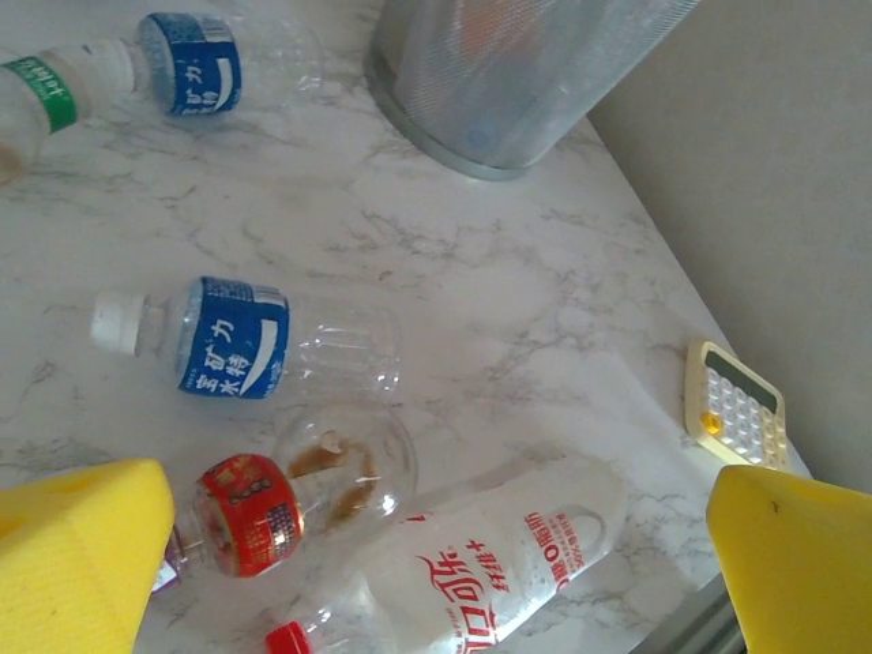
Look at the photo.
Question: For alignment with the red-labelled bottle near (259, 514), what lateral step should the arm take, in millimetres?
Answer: left: 81 mm

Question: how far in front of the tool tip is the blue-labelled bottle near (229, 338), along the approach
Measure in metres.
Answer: around 0.157 m

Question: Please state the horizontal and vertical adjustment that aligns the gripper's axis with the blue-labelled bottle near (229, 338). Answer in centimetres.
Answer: left: 10.6 cm / down: 6.4 cm

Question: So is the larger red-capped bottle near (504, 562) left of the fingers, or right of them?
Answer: right

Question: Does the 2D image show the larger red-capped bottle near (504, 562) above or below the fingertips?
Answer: below

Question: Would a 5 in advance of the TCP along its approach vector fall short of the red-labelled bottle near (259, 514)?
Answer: no

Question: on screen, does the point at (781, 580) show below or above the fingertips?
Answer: below

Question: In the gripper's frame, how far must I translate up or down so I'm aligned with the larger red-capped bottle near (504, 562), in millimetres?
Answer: down: 184 mm

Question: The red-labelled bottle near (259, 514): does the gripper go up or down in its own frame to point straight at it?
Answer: down

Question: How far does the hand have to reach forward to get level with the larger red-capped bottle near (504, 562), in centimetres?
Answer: around 12.2 cm

